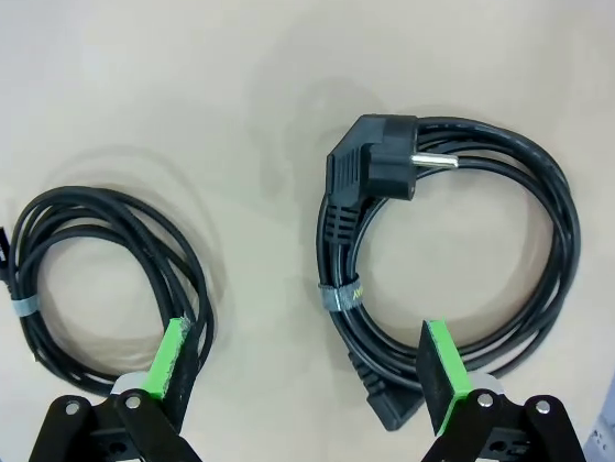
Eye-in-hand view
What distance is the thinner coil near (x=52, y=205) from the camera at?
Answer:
~18.9 cm
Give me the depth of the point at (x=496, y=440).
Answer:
~8.6 cm
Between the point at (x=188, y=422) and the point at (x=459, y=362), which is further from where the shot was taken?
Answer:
the point at (x=188, y=422)
